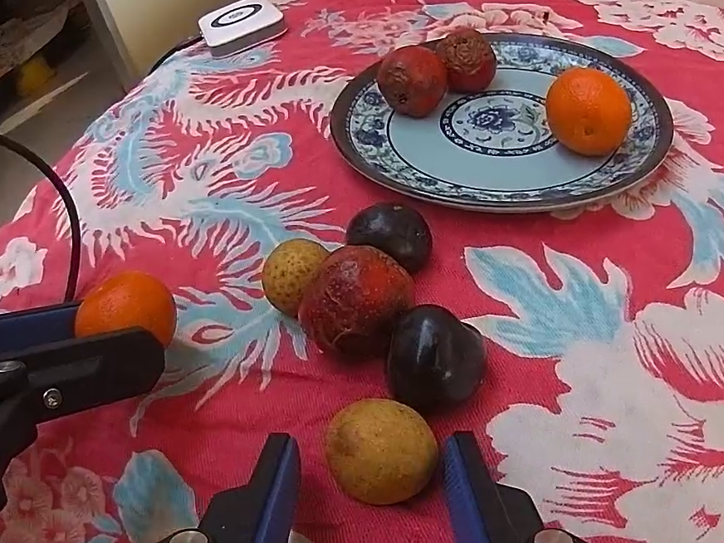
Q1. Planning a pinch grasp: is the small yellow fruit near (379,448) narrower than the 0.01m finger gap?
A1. No.

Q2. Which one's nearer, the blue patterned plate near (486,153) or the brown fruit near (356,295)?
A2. The brown fruit.

